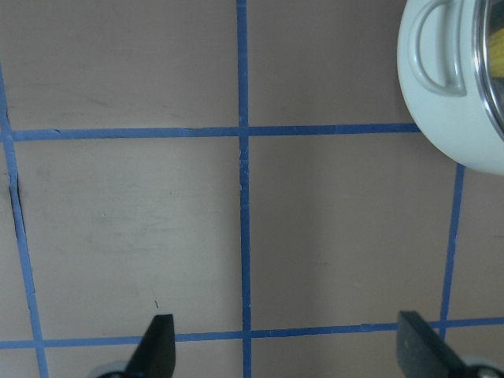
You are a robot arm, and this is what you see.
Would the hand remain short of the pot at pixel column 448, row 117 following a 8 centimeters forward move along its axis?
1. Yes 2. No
1. Yes

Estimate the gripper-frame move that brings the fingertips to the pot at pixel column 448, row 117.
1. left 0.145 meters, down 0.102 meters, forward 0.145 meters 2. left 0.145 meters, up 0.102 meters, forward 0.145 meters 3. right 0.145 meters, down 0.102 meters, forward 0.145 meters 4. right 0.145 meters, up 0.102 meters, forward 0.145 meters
4. right 0.145 meters, up 0.102 meters, forward 0.145 meters

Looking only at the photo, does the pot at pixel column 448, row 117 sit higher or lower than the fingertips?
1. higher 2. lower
1. higher

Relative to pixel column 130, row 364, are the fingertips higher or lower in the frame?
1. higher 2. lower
1. higher

